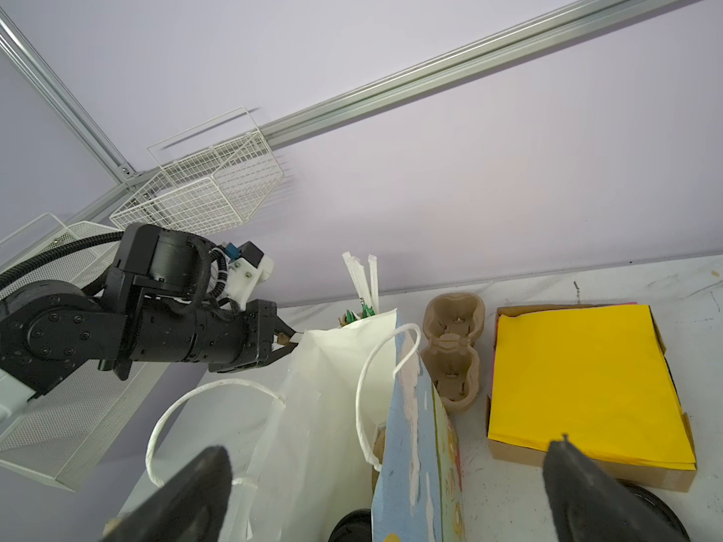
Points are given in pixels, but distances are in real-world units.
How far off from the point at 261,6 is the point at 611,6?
1.496ft

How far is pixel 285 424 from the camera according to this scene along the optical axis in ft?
1.04

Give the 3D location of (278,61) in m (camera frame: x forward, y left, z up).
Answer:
(0.530, 0.128, 0.307)

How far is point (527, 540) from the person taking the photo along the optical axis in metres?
0.37

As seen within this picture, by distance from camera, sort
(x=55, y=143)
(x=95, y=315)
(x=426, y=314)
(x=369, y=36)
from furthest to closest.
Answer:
(x=55, y=143)
(x=426, y=314)
(x=369, y=36)
(x=95, y=315)

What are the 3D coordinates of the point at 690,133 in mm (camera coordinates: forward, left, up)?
(435, -461, 180)

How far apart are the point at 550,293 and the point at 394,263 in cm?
31.6

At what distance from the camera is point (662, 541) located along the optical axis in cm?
5.6

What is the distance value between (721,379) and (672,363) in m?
0.05

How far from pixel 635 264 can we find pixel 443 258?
0.34 metres

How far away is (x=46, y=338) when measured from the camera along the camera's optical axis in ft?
0.85

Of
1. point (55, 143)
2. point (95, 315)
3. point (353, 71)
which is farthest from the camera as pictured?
point (55, 143)

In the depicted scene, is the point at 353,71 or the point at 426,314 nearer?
the point at 353,71

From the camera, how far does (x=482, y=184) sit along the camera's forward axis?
56.5 centimetres

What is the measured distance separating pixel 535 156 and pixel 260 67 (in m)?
0.46

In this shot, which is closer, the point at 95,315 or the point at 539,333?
the point at 95,315

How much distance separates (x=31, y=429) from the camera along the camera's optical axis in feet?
1.93

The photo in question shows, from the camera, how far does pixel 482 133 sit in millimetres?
512

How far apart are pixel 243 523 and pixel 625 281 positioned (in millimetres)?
629

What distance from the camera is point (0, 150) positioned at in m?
0.61

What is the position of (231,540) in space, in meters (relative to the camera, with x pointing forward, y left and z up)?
(0.246, 0.092, -0.180)

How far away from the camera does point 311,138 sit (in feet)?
1.97

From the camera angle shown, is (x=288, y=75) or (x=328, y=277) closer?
(x=288, y=75)
